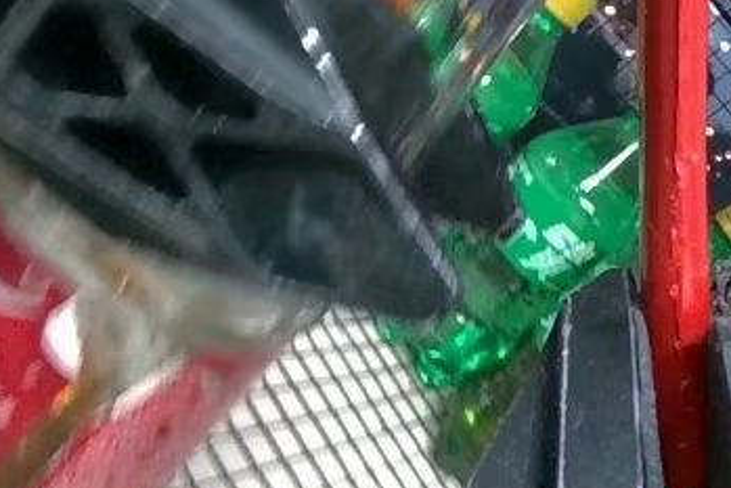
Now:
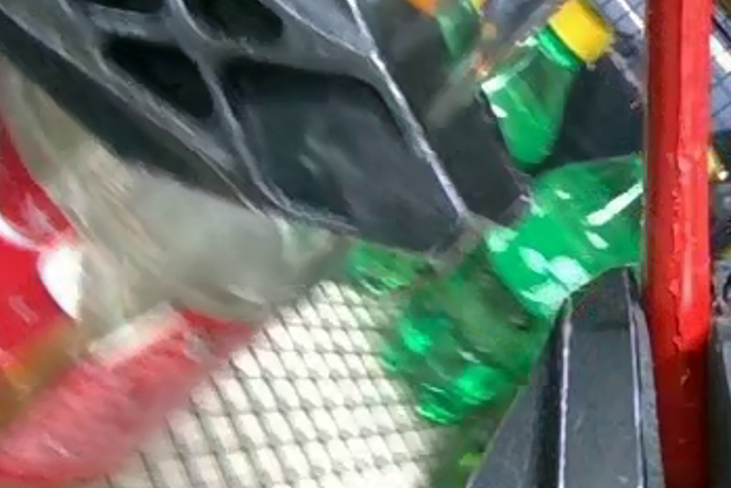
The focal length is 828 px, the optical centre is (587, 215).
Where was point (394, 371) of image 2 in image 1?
[396, 339]
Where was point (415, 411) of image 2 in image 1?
[419, 376]
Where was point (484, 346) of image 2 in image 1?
[483, 312]
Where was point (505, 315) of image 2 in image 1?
[503, 282]
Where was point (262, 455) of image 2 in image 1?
[282, 432]
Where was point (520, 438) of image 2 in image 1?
on the gripper
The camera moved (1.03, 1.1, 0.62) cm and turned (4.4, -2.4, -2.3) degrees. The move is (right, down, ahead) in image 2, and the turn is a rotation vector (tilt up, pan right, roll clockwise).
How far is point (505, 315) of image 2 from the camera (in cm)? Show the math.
In image 1: (503, 282)
Lens distortion: small
With the camera's turn undone = (503, 282) rotated by (-4.4, 2.4, 2.3) degrees = (533, 343)
Disparity in x = 533 - 505 = 28 px
Pixels from centre = 533 - 587 = -54 px
Depth = (focal length · move right - pixels from centre · move ahead) / disparity = (828 · 1.03 - (-54) · 0.62) / 28 = (852.84 - (-33.48)) / 28 = 886.32 / 28 = 31.7 cm
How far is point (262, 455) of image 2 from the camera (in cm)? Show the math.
In image 1: (282, 432)
Lens distortion: small
With the camera's turn undone = (282, 432) rotated by (-4.4, 2.4, 2.3) degrees = (305, 486)
Disparity in x = 305 - 262 = 43 px
Pixels from centre = 305 - 587 = -282 px
Depth = (focal length · move right - pixels from centre · move ahead) / disparity = (828 · 1.03 - (-282) · 0.62) / 43 = (852.84 - (-174.84)) / 43 = 1027.68 / 43 = 23.9 cm
